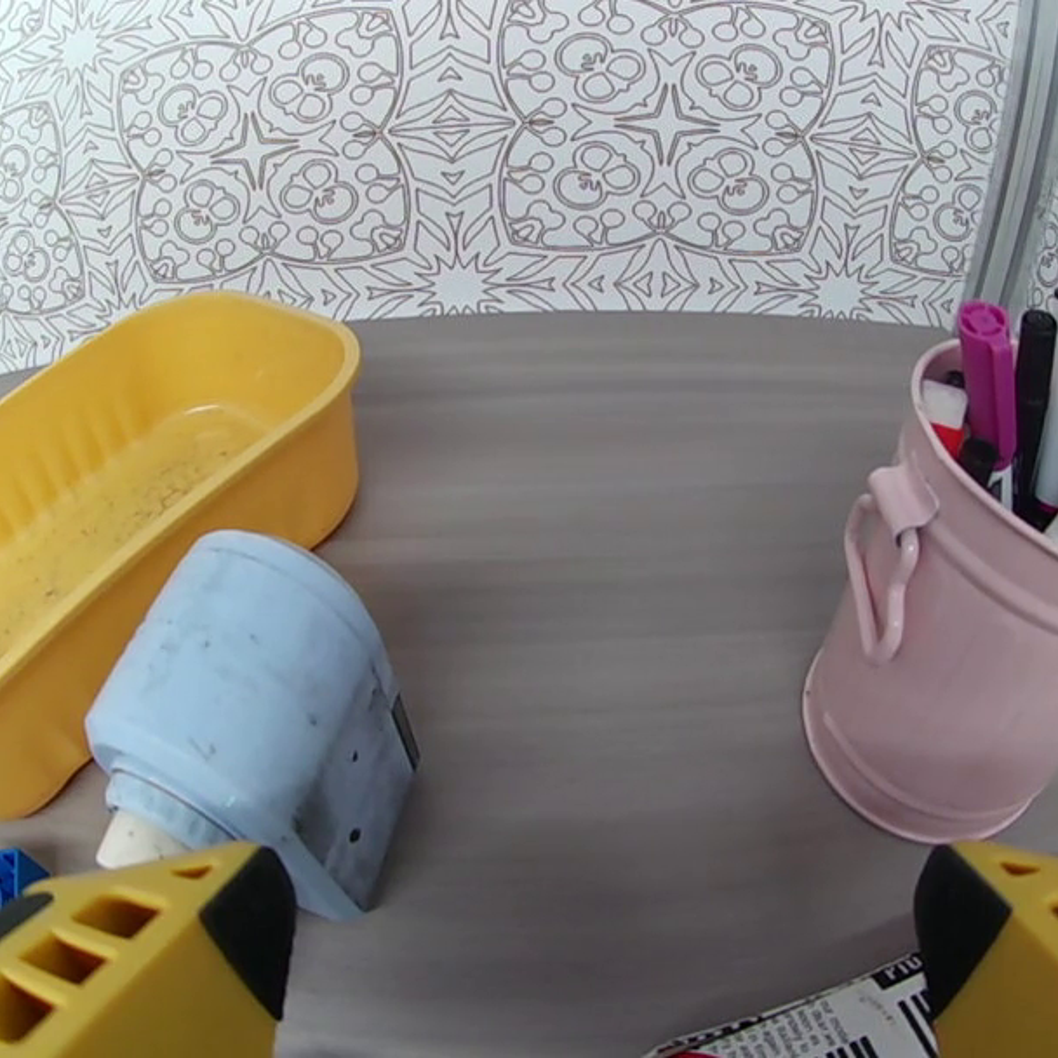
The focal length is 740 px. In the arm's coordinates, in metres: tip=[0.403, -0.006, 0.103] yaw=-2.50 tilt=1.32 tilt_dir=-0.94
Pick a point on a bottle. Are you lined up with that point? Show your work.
Bottle: at (260, 729)
Where the gripper would land if it went straight down: (625, 1015)
Gap right in the image ≈ -0.069 m
Gap up in the image ≈ 0.031 m
Image right, in the arm's axes = (cos(yaw), sin(yaw)) = (cos(-2.50), sin(-2.50)) = (-0.801, -0.598)
Image up, in the arm's axes = (-sin(yaw), cos(yaw)) = (0.598, -0.801)
Move = gap right × image right + gap up × image up = -0.069 × (-0.801, -0.598) + 0.031 × (0.598, -0.801) = (0.074, 0.016) m
New position = tip + move = (0.403, -0.006) + (0.074, 0.016) = (0.477, 0.010) m
Length of the move = √(0.074² + 0.016²) = 0.076 m
Lined up (within 0.02 m)? 0.076 ≥ 0.02, so no
